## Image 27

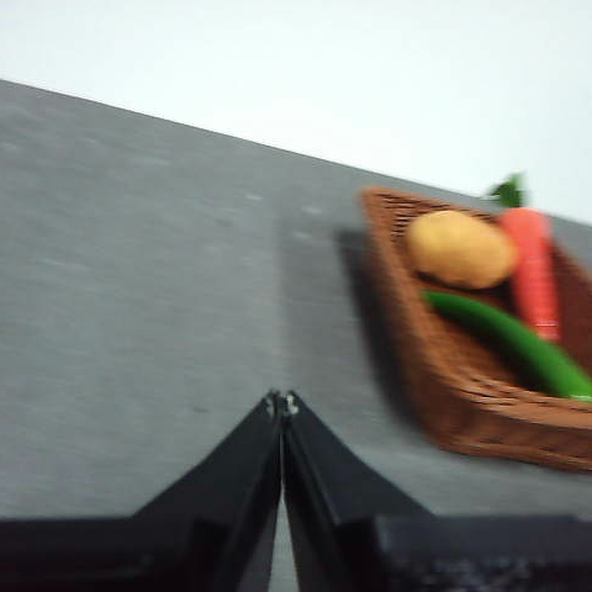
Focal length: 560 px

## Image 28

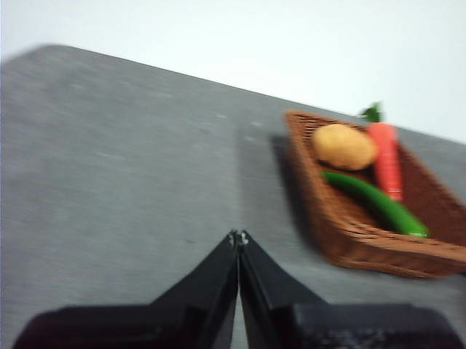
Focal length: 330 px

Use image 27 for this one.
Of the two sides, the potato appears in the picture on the right.
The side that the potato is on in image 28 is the right.
